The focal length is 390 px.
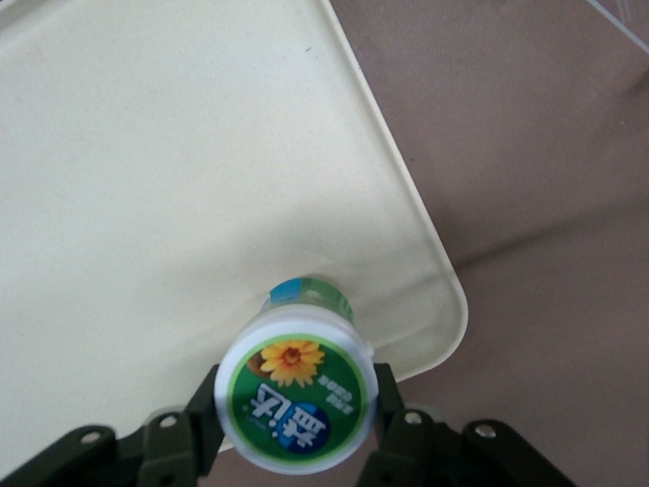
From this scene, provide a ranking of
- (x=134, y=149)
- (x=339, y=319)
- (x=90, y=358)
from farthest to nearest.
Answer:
1. (x=90, y=358)
2. (x=134, y=149)
3. (x=339, y=319)

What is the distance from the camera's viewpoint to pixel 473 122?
0.649 ft

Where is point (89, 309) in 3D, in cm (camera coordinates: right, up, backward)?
(-14.5, -4.0, -23.5)

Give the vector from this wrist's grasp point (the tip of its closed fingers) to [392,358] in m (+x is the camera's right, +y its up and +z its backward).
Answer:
(0.046, -0.012, -0.068)

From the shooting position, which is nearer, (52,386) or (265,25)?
(265,25)

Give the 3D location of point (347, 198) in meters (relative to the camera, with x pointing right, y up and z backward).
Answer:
(0.010, 0.024, -0.208)

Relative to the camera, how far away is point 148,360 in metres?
0.239

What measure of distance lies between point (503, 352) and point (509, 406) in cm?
3.4

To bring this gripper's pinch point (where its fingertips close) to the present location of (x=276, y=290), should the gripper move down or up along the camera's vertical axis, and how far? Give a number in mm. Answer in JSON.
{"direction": "up", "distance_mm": 31}

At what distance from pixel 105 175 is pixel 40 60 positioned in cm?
6.7

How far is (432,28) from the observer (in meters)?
0.191

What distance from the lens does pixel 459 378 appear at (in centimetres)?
22.6

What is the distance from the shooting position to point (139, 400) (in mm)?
245

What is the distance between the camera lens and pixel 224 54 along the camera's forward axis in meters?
0.199

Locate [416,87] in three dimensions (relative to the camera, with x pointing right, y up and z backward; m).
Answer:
(0.044, 0.079, -0.197)

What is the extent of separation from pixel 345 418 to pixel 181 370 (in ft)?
0.482

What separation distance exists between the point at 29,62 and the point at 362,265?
209 mm

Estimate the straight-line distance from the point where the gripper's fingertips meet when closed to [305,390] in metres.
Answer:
0.028

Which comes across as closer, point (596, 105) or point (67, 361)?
point (596, 105)

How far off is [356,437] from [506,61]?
184 mm

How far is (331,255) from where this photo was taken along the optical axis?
215 mm

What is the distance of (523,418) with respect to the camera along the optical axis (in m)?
0.227

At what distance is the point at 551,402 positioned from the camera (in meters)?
0.223

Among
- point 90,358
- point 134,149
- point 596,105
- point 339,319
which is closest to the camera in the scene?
point 339,319

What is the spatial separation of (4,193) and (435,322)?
25.7 cm

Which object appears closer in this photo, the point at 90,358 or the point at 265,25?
the point at 265,25

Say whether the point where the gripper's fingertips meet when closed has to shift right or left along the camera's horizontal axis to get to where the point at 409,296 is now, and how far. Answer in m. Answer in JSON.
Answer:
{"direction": "right", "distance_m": 0.054}
